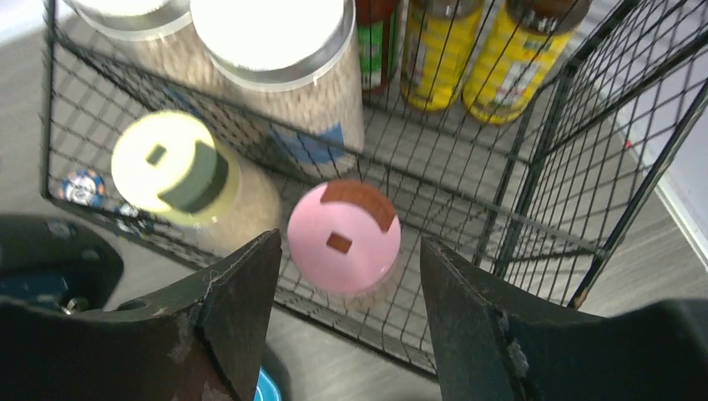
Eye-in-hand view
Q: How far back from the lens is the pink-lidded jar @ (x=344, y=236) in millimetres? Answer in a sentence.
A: From where the picture was taken, the pink-lidded jar @ (x=344, y=236) is about 144 mm away.
